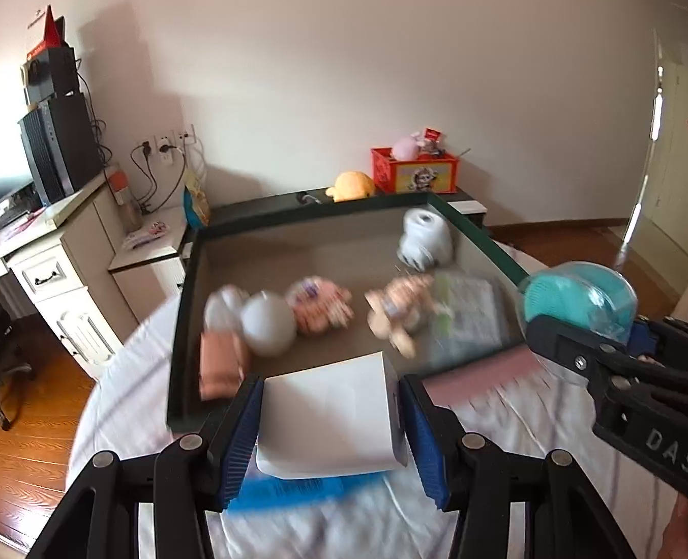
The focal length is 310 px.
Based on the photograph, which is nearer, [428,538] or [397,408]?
[397,408]

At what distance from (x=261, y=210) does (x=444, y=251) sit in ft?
3.323

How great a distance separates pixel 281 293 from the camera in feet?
0.991

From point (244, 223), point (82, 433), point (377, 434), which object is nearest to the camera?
point (377, 434)

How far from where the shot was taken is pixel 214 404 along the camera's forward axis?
0.547ft

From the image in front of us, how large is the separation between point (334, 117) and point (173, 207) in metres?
0.776

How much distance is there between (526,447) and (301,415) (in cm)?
17.7

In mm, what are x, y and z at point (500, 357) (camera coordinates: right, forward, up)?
(102, 180, -48)

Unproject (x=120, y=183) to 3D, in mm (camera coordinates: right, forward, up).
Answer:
(-869, 962, 395)

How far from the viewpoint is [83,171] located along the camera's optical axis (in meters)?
0.789

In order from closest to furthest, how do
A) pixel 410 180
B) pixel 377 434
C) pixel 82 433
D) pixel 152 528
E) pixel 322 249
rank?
1. pixel 377 434
2. pixel 152 528
3. pixel 82 433
4. pixel 322 249
5. pixel 410 180

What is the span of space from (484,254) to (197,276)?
0.903ft

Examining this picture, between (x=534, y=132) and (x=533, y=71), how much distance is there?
1.216 feet

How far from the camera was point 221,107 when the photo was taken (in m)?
1.032

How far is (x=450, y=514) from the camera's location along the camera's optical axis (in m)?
0.142

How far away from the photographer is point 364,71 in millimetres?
1089

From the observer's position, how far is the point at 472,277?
26.3 cm

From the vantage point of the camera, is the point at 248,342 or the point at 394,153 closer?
the point at 248,342

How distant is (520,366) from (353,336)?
0.136m

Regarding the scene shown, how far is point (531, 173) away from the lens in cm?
157.4

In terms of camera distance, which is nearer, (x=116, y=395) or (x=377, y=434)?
(x=377, y=434)

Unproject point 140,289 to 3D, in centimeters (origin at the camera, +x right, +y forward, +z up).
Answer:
(-74.3, 97.3, -2.4)

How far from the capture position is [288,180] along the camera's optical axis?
51.03 inches
